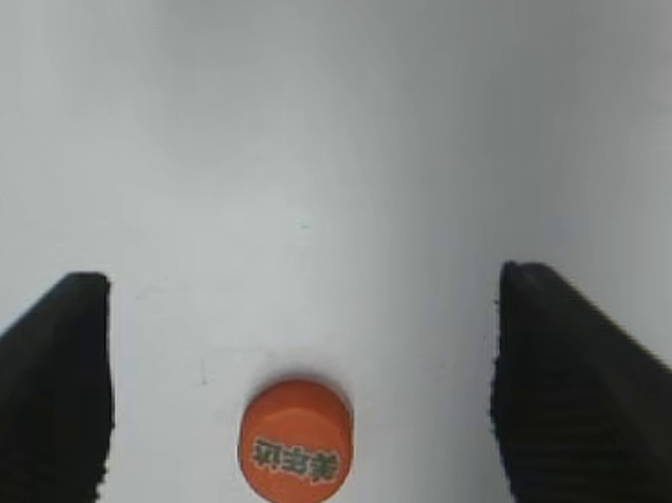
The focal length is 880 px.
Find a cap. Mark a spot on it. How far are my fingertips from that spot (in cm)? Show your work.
Where the fingertips would meet: at (306, 339), depth: about 12.1 cm
Cap: at (297, 441), depth: about 21.6 cm
Forward = object depth - fingertip depth = 21.6 - 12.1 = 9.5 cm
Right of the fingertips: about -0.3 cm
Down from the fingertips: about 4.5 cm
Straight-line distance = sqrt(forward^2 + right^2 + down^2) = sqrt(9.5^2 + (-0.3)^2 + 4.5^2) = 10.5 cm
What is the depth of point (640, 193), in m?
0.210
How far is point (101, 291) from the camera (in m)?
0.113
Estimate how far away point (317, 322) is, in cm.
22.2
